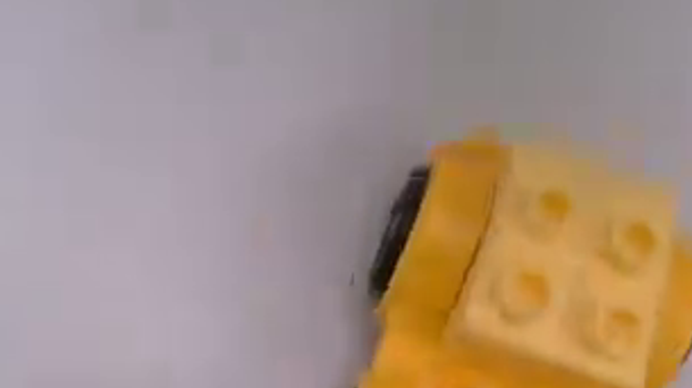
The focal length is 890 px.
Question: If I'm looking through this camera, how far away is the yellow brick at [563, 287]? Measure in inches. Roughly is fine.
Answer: About 6 in from the camera.

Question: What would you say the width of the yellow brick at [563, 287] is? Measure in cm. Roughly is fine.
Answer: Something like 3 cm.

